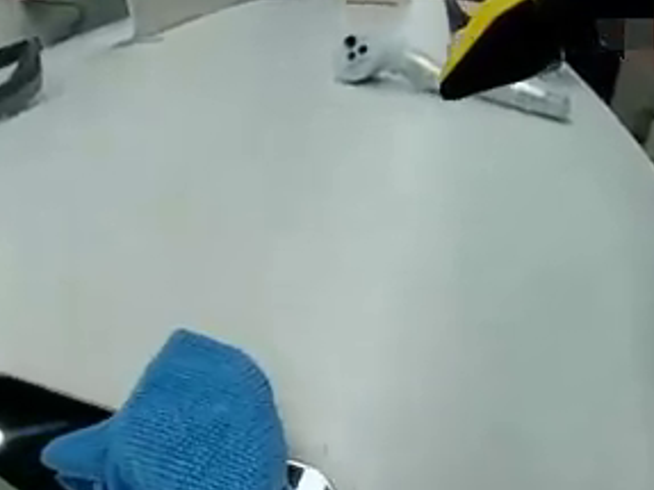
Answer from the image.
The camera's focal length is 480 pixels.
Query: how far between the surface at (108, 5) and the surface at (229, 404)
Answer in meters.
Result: 1.599
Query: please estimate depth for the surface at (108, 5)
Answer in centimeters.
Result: 131.5
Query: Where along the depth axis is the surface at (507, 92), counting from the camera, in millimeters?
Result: 421
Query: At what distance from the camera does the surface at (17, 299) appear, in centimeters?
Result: 20.9
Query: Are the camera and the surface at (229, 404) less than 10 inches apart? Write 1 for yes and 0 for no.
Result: 1
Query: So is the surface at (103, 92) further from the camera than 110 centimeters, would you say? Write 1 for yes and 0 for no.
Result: 0
